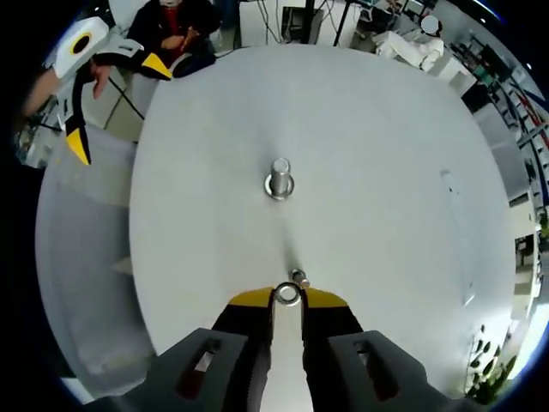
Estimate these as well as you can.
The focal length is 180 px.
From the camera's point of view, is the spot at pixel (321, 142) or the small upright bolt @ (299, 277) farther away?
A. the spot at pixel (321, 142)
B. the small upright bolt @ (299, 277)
A.
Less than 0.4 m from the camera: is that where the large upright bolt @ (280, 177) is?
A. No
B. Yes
B.
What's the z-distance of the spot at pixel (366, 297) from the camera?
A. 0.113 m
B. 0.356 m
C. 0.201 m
C.
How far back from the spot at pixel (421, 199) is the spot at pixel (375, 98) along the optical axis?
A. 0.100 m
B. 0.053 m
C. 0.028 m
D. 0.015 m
B.
